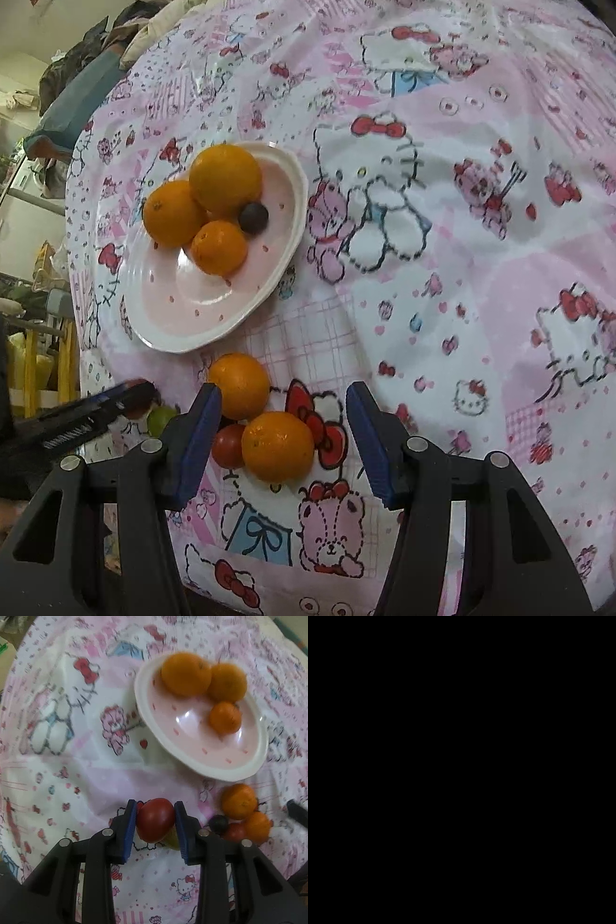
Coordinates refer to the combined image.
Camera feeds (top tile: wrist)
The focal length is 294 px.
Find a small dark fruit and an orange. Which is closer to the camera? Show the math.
Small dark fruit: pixel (253, 217), depth ≈ 21.6 cm
Orange: pixel (276, 446), depth ≈ 14.6 cm
Depths: 14.6 < 21.6
Closer: orange
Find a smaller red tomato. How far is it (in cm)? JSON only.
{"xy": [228, 446], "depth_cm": 17.3}
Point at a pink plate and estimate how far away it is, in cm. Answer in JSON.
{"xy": [179, 304], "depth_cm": 24.8}
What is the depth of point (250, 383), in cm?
17.5
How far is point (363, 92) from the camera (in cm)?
18.8
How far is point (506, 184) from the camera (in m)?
0.125
